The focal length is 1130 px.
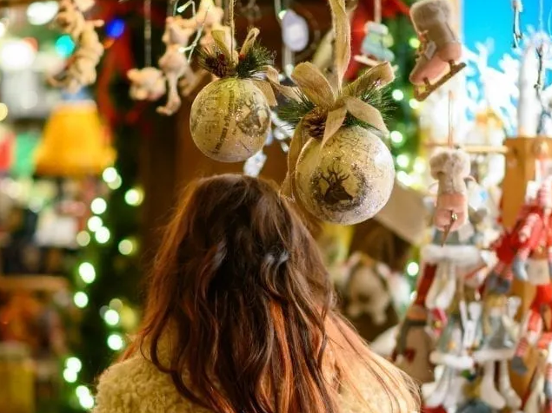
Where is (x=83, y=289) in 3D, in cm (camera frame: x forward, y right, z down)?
(427, -73, 31)

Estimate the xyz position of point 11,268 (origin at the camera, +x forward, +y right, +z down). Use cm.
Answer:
(562, -131, 31)

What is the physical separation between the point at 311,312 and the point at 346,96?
0.35 m

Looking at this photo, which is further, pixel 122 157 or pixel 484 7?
pixel 122 157

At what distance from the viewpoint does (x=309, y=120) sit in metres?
1.68

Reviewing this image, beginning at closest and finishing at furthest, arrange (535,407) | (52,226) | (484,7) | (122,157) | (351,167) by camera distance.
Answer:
(351,167) < (535,407) < (484,7) < (122,157) < (52,226)

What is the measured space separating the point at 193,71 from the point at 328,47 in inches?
20.5

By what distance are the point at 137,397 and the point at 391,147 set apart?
1.78 meters

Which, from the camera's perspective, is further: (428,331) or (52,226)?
(52,226)

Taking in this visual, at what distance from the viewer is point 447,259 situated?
2599 millimetres

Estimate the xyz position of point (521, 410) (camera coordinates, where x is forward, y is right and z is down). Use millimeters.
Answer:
(2549, 557, 465)

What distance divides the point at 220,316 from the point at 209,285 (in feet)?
0.16

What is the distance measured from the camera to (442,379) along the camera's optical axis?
8.57 ft

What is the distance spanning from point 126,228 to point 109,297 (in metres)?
0.26

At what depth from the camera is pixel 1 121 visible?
20.5 ft

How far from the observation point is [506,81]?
291cm

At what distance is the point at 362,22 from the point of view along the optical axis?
3.23m

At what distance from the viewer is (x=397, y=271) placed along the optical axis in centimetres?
354

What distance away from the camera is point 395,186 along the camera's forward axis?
3.22 meters

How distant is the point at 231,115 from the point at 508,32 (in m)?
1.74

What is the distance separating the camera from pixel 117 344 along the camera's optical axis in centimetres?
419

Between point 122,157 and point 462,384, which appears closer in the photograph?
point 462,384

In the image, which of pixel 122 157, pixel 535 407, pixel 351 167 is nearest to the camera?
pixel 351 167
